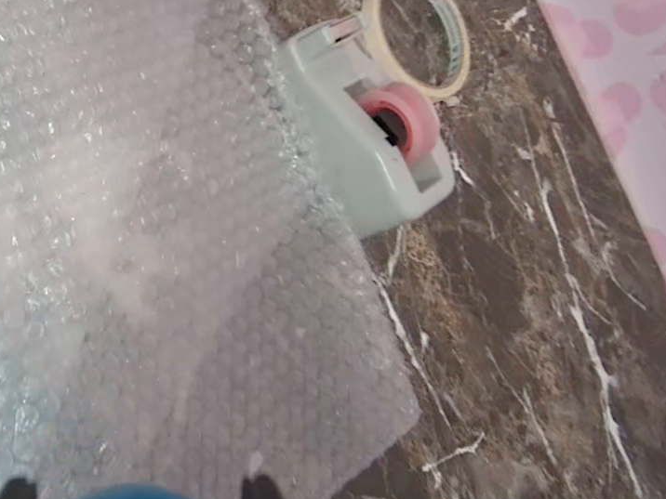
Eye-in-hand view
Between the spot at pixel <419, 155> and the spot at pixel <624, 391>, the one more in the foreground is the spot at pixel <419, 155>.
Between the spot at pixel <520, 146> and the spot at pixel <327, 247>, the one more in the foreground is the spot at pixel <327, 247>.
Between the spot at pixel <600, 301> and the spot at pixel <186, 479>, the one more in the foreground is the spot at pixel <186, 479>.
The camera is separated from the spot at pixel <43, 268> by 26.5 centimetres.
